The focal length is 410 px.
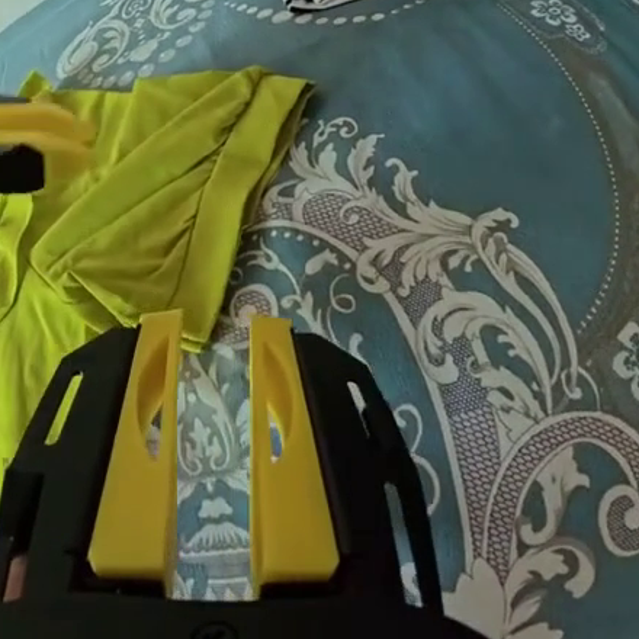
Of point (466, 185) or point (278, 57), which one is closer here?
point (466, 185)

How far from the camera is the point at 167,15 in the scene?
395 mm

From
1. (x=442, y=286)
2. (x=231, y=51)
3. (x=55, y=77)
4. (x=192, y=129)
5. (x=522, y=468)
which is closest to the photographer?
(x=522, y=468)

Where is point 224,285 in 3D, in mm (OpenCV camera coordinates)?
(-57, -21, 242)

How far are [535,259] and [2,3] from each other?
1.008 meters

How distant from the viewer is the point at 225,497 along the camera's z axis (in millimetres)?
207

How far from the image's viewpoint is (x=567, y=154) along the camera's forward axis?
23.5 centimetres

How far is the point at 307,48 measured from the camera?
31.2 centimetres

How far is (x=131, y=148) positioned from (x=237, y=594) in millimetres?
334

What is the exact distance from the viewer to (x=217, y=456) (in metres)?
0.215

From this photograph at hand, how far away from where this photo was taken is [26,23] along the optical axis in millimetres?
528

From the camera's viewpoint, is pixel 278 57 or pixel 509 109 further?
pixel 278 57

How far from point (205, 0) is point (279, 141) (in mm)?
288

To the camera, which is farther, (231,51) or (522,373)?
(231,51)

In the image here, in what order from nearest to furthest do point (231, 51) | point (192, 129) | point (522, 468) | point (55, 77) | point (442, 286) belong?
point (522, 468) < point (442, 286) < point (192, 129) < point (231, 51) < point (55, 77)

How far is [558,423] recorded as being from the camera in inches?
7.49

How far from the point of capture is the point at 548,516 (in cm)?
17.3

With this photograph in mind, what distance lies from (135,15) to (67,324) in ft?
1.456

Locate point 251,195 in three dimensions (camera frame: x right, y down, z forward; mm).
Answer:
(-43, -84, 266)

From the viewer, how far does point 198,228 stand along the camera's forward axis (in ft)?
0.840

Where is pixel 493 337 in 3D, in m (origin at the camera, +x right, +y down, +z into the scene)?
(0.093, 0.009, 0.212)

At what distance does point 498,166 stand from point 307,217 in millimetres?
127

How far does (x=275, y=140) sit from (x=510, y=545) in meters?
0.278
